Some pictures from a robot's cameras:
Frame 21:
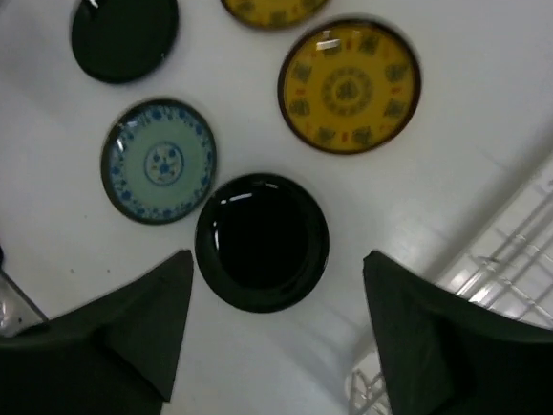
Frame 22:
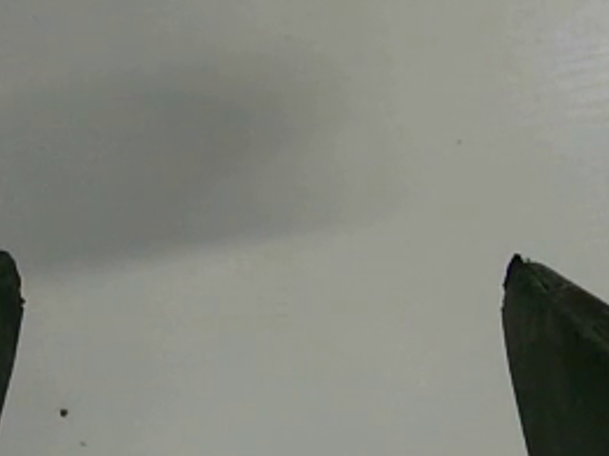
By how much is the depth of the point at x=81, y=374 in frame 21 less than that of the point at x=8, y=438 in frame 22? 0.206m.
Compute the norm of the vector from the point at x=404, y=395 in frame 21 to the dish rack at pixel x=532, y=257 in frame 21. 0.319m.
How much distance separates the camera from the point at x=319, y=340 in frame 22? 0.256m.
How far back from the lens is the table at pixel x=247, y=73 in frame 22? 0.210m.
